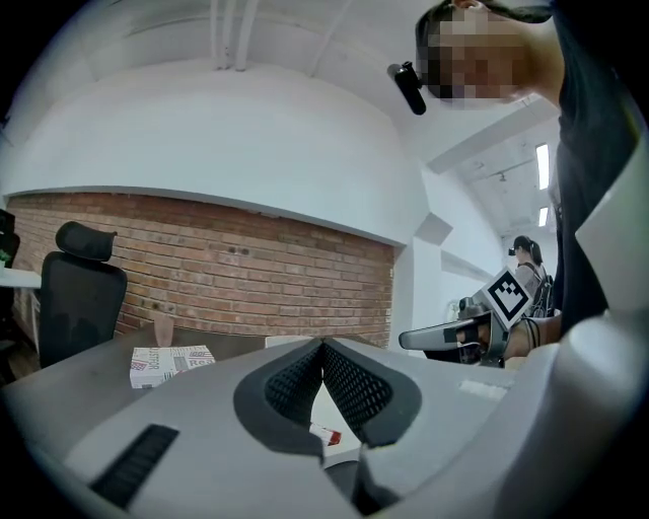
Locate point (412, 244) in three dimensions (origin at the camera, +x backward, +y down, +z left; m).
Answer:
(-1.053, -0.120, -0.659)

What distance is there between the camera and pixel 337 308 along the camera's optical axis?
95.1 cm

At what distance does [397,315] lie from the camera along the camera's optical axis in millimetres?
1077

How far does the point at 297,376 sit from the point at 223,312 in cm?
82.7

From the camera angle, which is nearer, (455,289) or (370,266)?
(370,266)

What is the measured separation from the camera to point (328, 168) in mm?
895

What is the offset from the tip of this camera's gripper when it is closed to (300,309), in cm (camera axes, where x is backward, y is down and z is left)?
(-74.8, 23.1, 14.6)

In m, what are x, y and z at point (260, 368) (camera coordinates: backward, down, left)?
(-0.063, 0.053, 0.032)

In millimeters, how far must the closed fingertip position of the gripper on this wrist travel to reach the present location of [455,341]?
166

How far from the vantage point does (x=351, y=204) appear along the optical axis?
928 mm

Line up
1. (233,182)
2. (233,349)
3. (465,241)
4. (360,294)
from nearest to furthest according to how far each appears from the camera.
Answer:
(233,349) → (233,182) → (360,294) → (465,241)

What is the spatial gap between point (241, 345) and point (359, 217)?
957mm

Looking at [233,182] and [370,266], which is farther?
[370,266]

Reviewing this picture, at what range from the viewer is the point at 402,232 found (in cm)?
108.7

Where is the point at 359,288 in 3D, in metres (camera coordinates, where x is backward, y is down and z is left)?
(-1.038, 0.193, -0.244)

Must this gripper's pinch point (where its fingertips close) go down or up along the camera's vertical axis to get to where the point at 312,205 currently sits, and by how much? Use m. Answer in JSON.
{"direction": "up", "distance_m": 0.363}

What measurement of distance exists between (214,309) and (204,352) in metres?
0.323

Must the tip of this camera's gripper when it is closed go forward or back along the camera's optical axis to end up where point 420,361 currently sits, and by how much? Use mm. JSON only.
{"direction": "back", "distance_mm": 45}

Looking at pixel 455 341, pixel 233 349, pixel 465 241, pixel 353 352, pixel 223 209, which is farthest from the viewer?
pixel 465 241

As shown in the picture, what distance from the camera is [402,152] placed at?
1304mm

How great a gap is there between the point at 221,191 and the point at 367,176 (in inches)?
37.60

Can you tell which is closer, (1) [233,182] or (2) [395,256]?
(1) [233,182]

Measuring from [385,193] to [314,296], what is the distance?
926 millimetres

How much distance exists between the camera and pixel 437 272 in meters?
1.121

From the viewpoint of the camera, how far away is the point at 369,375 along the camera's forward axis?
0.060 meters

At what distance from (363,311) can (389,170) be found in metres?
1.179

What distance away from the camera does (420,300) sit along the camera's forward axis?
997 millimetres
